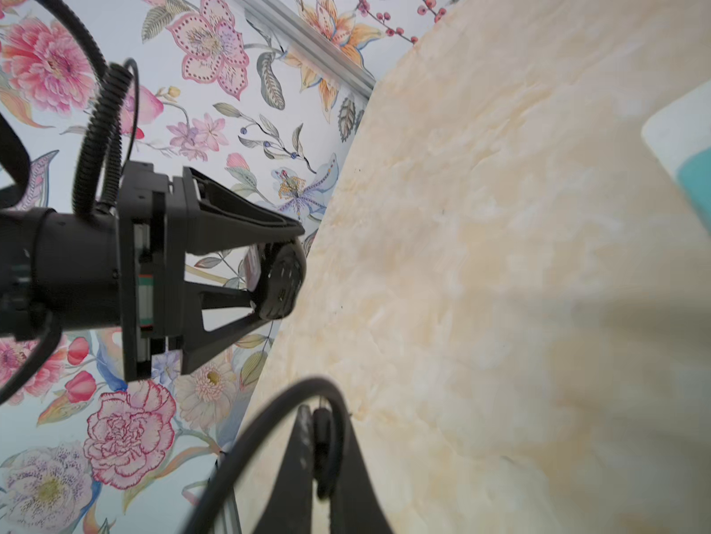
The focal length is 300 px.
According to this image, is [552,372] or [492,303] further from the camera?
[492,303]

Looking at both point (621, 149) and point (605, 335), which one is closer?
point (605, 335)

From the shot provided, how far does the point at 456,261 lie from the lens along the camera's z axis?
0.246m

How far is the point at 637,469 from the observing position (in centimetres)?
13.0

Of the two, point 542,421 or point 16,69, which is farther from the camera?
point 16,69

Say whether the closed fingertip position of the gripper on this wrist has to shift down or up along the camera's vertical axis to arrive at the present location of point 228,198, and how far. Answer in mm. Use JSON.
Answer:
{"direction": "up", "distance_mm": 85}

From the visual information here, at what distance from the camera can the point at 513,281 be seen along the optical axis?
0.659ft

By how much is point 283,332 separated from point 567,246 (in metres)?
0.415

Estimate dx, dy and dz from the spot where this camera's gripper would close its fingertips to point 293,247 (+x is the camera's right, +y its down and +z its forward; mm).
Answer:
(-27, -59, 81)

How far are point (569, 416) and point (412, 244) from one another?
0.583ft

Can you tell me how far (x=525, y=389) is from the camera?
17.1 centimetres

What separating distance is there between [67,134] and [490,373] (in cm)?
62.0

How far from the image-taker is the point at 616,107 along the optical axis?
19.3 centimetres

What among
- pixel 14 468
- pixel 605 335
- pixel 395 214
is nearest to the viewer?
pixel 605 335

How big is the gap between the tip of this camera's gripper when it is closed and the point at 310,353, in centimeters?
29.4

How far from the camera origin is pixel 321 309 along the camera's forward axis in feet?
1.345

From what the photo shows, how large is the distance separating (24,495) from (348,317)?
0.536 meters

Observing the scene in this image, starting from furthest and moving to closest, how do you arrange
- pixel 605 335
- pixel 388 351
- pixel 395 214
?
1. pixel 395 214
2. pixel 388 351
3. pixel 605 335

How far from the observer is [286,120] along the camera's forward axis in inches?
22.61

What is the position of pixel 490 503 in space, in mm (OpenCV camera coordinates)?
(66, 110, 162)

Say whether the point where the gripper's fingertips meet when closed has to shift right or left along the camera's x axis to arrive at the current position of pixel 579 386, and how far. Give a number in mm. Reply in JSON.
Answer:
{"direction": "right", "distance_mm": 113}

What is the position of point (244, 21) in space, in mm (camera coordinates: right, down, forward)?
(-210, -430, 524)

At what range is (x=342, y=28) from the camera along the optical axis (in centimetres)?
56.2

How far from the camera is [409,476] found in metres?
0.202

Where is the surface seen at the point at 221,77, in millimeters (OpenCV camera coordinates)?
(-247, -325, 511)

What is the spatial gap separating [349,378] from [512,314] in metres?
0.161

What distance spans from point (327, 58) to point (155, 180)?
582 mm
